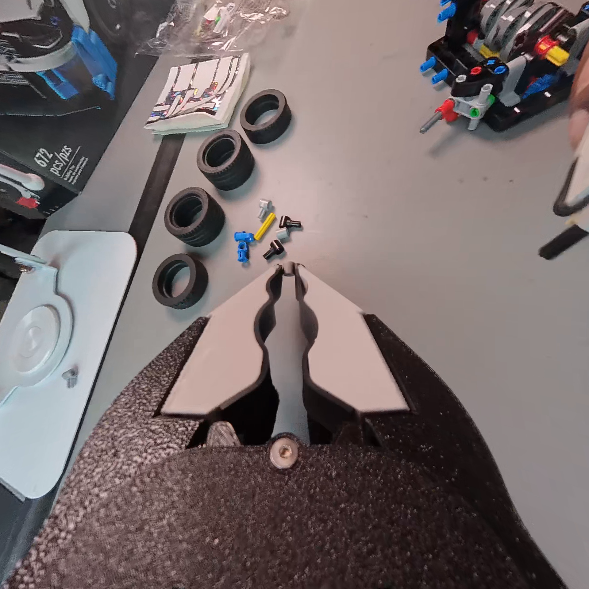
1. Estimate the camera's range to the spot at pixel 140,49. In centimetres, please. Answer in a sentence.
The depth is 28.1cm.
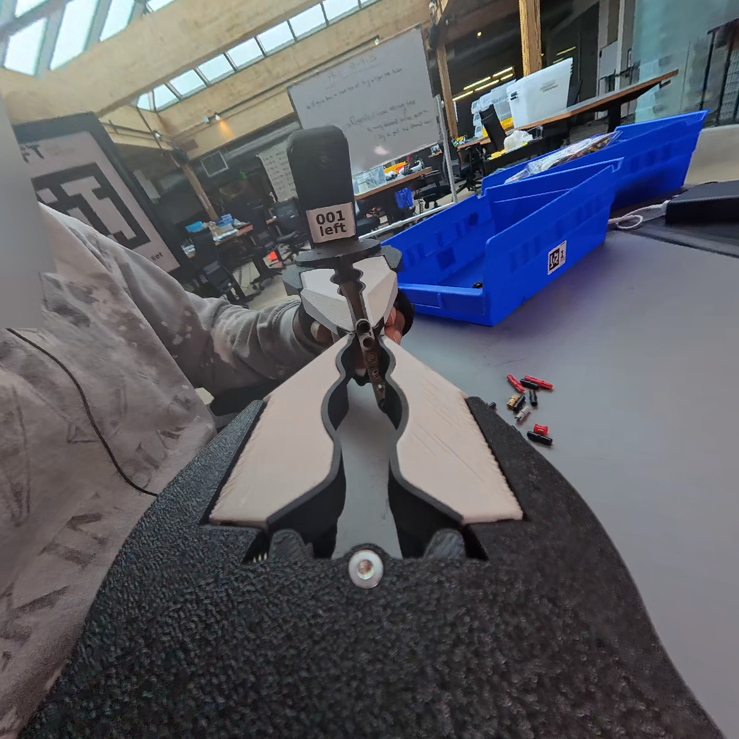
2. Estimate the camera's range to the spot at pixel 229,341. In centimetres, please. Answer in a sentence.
The depth is 39.3cm.
